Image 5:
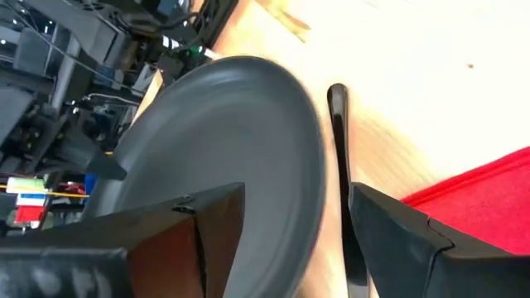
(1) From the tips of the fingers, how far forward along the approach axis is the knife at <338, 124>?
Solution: Approximately 15.7 cm.
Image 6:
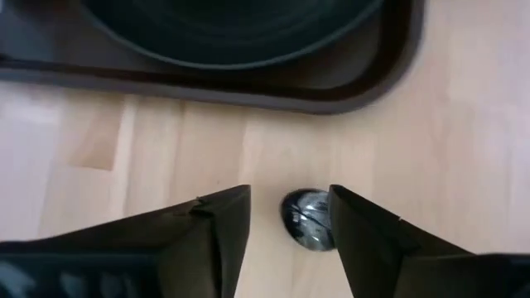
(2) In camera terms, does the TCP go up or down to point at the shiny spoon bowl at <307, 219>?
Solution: Nudge it down.
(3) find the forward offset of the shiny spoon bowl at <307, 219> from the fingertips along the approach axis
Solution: Approximately 4.4 cm.
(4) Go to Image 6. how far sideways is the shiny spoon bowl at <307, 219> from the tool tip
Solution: Something like 1.4 cm right.
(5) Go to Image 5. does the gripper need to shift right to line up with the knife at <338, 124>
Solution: yes
